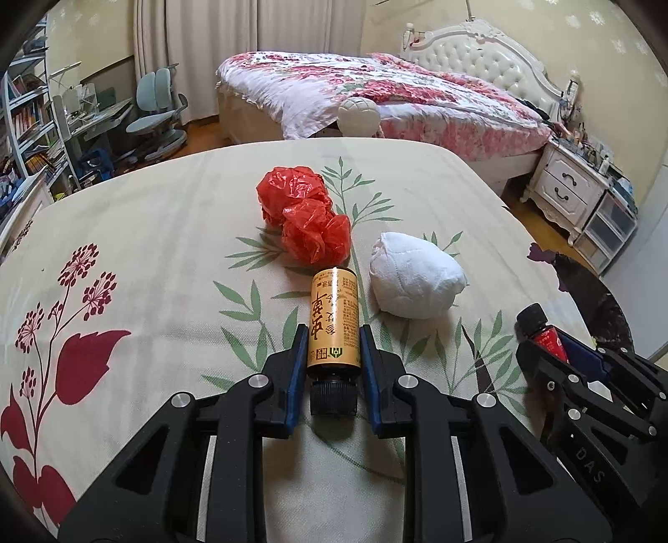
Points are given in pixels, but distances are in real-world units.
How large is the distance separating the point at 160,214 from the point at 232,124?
1.751m

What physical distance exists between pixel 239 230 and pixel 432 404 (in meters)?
0.166

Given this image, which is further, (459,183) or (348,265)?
(459,183)

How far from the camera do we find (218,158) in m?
0.260

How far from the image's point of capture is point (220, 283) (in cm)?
14.8

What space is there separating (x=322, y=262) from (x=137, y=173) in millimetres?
302

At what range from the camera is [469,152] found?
80.6 centimetres

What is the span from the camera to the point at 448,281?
112 millimetres

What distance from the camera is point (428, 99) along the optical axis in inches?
24.69

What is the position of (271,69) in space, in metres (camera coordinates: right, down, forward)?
(-0.284, -0.901, 0.873)

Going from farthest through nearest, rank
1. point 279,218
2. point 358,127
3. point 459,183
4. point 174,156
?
point 174,156 → point 358,127 → point 459,183 → point 279,218

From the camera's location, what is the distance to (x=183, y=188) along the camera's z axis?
0.219 m

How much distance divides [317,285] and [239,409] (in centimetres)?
7.3

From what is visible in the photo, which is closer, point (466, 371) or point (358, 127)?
point (466, 371)

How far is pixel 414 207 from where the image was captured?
212mm

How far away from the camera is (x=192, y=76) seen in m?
1.709

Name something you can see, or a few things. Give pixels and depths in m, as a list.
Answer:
- small yellow-labelled bottle (334, 322): 0.109 m
- crumpled red plastic bag (303, 215): 0.135 m
- table (146, 234): 0.174 m
- white paper wad (416, 280): 0.117 m

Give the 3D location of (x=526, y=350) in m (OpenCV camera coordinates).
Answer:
(0.114, 0.048, 0.117)
